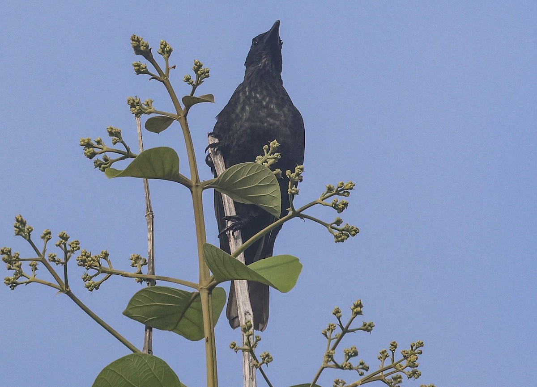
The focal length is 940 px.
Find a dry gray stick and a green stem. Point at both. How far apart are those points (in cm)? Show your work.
Dry gray stick: at (150, 242), depth ~ 105.1 cm
Green stem: at (149, 277), depth ~ 101.0 cm
Offset in the image plane ~ 3.6 cm
Depth offset = 105.1 - 101.0 = 4.1 cm
Distance = sqrt(offset in the image plane**2 + depth offset**2) = sqrt(3.6**2 + 4.1**2) = 5.5 cm
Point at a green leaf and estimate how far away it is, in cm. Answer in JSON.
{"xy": [173, 309], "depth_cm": 105.8}
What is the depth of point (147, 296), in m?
1.042
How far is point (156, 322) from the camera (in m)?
1.069
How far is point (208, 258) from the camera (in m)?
0.963
